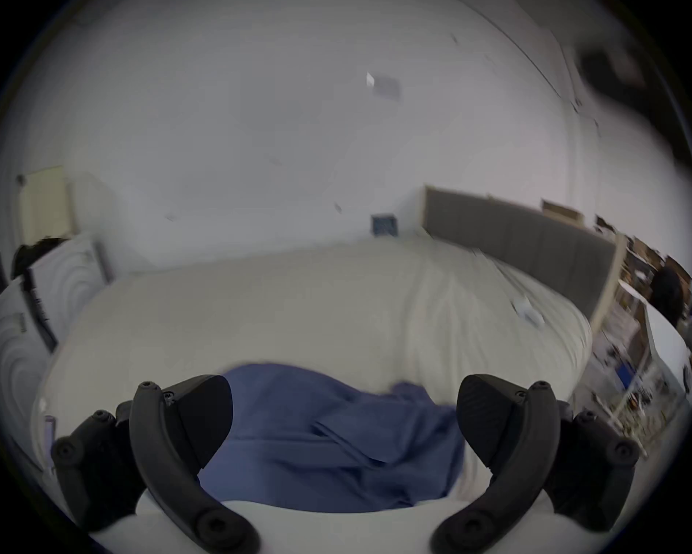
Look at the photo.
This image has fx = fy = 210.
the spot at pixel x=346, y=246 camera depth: 39.8 in.
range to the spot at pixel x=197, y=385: 2.3 in.
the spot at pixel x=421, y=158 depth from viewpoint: 47.5 in.
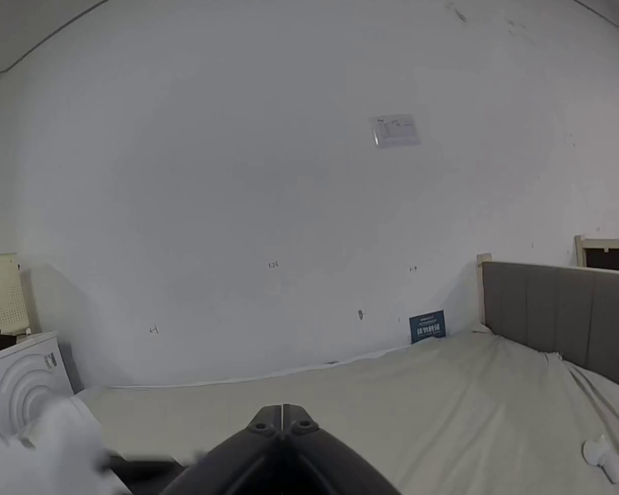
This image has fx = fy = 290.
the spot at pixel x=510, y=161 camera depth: 51.0 in.
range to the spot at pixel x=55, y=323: 47.9 in.
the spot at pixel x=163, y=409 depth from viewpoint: 34.0 in.
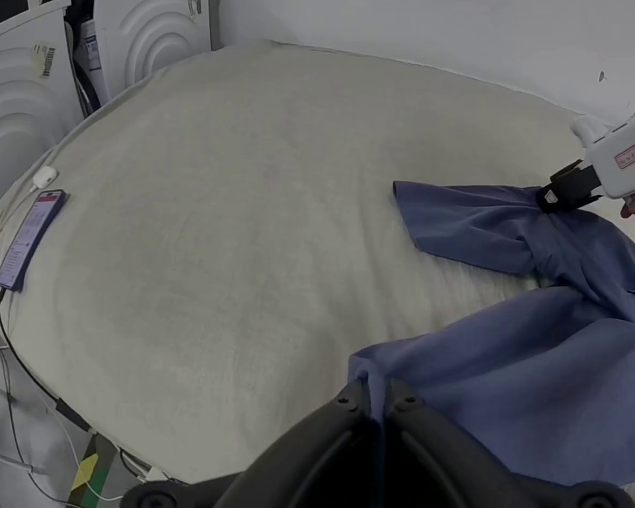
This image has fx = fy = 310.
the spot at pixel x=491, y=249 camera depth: 10.6 in.
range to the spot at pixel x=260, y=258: 11.4 in.
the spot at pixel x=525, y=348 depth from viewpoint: 7.9 in.
